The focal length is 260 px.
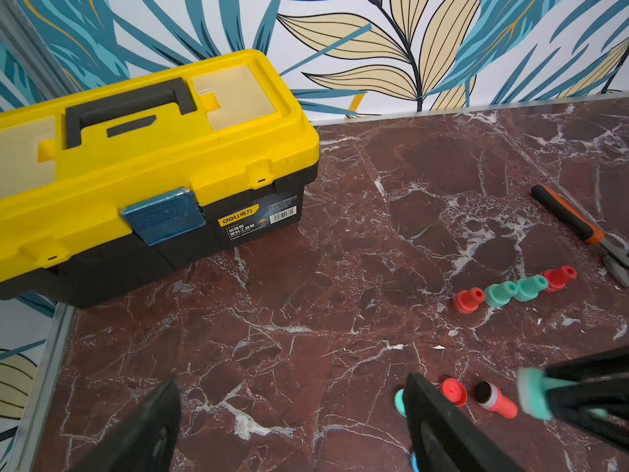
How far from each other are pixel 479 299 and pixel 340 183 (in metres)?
0.255

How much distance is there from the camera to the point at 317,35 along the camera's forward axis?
1.442 feet

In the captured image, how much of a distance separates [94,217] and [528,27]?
28.67 inches

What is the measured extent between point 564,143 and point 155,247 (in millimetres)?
733

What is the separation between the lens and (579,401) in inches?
6.26

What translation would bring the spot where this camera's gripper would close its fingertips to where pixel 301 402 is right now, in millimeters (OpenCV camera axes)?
(-8, 130, 210)

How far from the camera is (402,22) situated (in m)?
0.453

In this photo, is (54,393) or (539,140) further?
(539,140)

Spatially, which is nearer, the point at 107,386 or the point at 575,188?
the point at 107,386

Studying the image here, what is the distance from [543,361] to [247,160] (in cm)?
41.9

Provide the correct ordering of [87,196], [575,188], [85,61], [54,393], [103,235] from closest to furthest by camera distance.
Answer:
[87,196] < [103,235] < [54,393] < [85,61] < [575,188]

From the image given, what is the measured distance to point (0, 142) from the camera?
23.2cm

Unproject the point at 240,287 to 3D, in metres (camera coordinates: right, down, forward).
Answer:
(-0.105, 0.067, 0.364)

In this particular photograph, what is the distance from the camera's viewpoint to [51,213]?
0.676ft

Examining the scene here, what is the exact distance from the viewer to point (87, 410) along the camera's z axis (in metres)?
0.281

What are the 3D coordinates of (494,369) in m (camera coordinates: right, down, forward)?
(0.217, 0.152, 0.342)

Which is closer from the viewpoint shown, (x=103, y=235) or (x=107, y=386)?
(x=103, y=235)

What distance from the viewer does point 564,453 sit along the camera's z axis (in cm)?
30.7

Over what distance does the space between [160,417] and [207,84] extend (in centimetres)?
31.2

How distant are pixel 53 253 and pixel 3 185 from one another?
0.222 ft

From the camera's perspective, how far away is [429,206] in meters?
0.454

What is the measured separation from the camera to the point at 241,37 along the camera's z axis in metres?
0.417

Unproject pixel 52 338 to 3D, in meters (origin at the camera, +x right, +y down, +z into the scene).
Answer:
(-0.372, 0.136, 0.344)

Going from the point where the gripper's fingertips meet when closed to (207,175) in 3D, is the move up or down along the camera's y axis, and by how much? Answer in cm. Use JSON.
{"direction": "up", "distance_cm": 10.6}

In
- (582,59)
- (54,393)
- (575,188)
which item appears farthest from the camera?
(582,59)

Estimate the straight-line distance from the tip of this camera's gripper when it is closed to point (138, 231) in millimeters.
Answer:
235

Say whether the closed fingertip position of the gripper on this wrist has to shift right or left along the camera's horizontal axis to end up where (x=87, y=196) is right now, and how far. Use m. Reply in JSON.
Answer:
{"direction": "left", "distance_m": 0.188}
